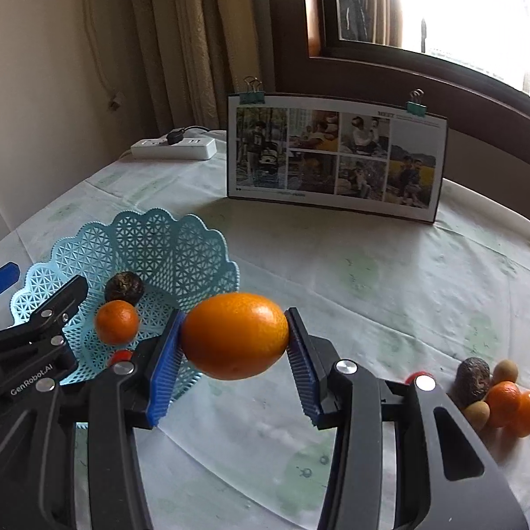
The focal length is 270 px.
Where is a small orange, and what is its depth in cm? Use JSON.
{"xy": [233, 336], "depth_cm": 9.7}
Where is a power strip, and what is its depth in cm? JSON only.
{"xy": [193, 148], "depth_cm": 48.4}
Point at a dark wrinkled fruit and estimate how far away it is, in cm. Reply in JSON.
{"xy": [125, 286], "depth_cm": 23.7}
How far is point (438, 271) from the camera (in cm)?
24.1
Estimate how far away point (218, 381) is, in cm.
19.1
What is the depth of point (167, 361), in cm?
8.7
